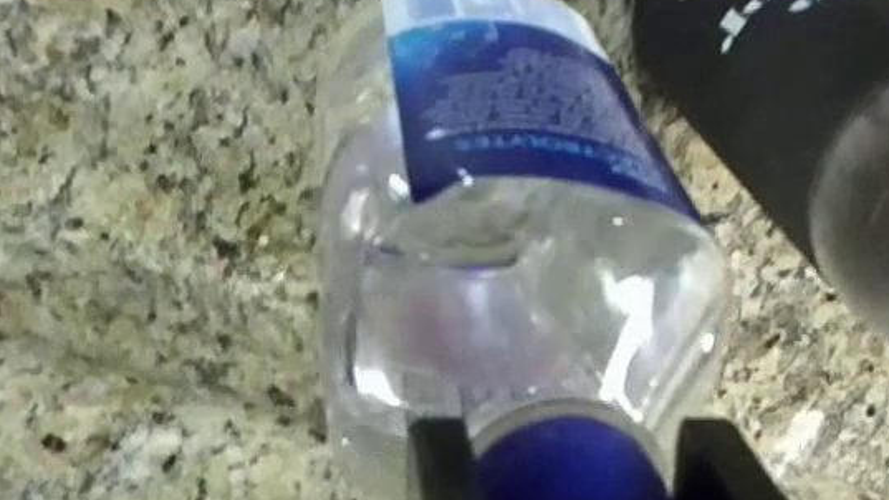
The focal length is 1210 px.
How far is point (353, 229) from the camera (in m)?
0.21
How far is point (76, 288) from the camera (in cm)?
42.3
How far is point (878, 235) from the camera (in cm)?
26.8
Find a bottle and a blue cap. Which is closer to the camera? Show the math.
Bottle: pixel (522, 259), depth ≈ 18.8 cm
Blue cap: pixel (573, 487), depth ≈ 16.1 cm
Comparison: 16.1 < 18.8
Answer: blue cap
